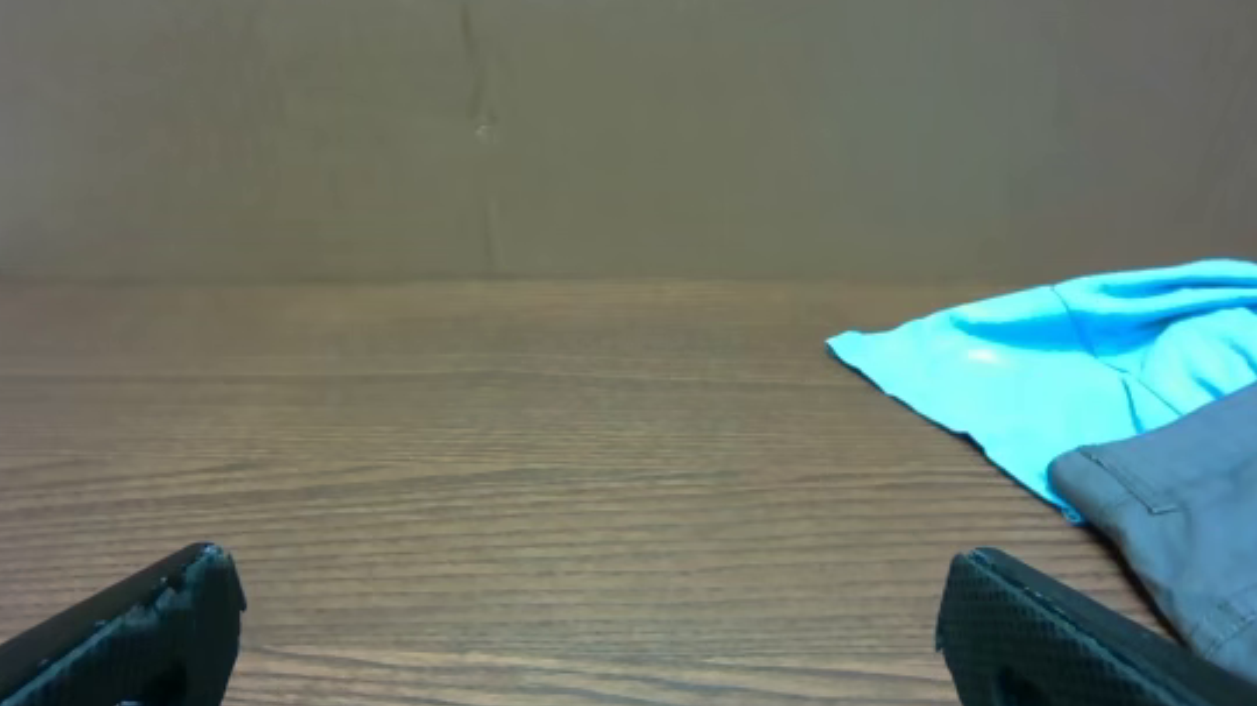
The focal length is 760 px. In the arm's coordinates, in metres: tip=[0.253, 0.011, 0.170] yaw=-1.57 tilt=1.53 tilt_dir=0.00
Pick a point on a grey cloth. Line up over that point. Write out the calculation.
Grey cloth: at (1209, 495)
Going straight down, the gripper lands: below the picture
Gap right in the picture: about 0.263 m
Gap up in the picture: about 0.186 m
Picture right, in the arm's axes = (cos(yaw), sin(yaw)) = (cos(-1.57), sin(-1.57)) = (0.001, -1.000)
Picture up, in the arm's axes = (-sin(yaw), cos(yaw)) = (1.000, 0.001)
Move = gap right * picture right + gap up * picture up = 0.263 * (0.001, -1.000) + 0.186 * (1.000, 0.001) = (0.186, -0.263) m
New position = tip + move = (0.253, 0.011) + (0.186, -0.263) = (0.439, -0.252) m
Distance to move = sqrt(0.186^2 + (-0.263)^2) = 0.322 m
Lined up before the move (within 0.02 m)? 0.322 >= 0.02, so no
